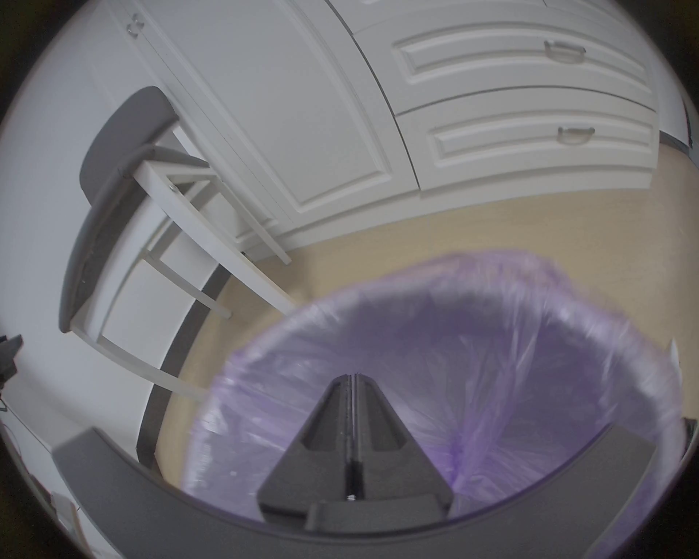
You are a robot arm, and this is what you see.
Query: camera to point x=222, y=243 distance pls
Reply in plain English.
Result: Roughly 219mm.
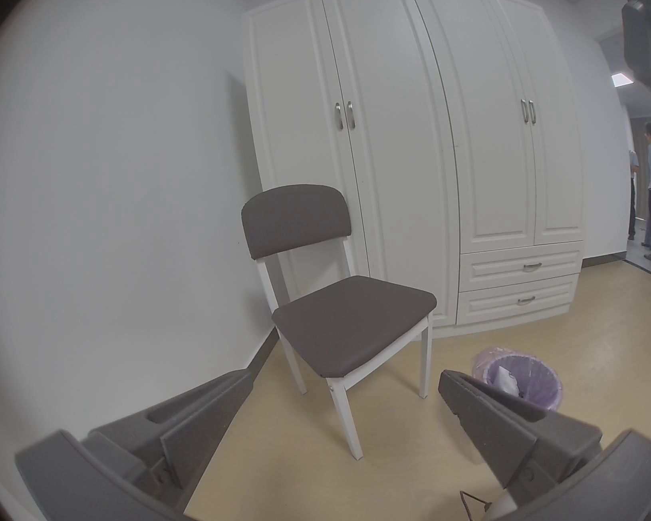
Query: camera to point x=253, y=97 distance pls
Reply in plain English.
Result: Roughly 739mm.
